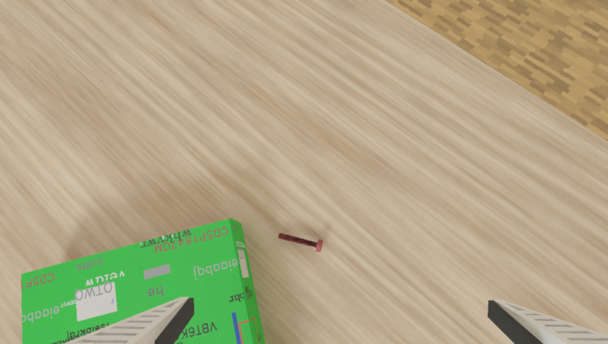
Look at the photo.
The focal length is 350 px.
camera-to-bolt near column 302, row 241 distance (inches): 8.5
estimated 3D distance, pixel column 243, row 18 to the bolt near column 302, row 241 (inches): 6.9
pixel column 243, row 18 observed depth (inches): 10.6
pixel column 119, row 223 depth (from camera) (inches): 9.2
